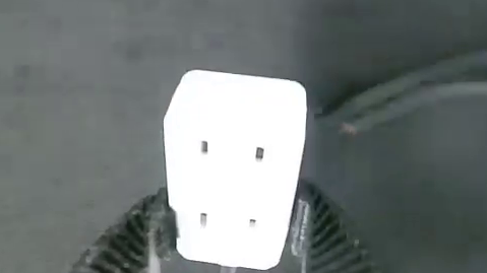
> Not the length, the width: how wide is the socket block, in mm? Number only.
33
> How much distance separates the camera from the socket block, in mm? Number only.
111
